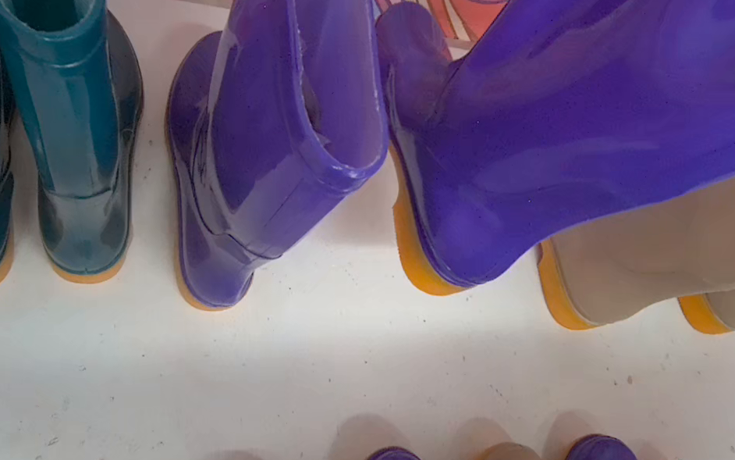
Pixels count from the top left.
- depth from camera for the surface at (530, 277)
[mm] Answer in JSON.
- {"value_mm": 551}
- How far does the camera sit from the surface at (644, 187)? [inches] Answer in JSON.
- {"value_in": 10.4}
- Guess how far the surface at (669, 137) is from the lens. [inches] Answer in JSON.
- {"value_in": 9.7}
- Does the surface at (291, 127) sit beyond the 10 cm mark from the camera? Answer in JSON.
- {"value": true}
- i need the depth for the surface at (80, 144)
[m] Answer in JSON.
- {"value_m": 0.207}
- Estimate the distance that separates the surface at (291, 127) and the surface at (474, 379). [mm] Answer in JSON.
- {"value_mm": 355}
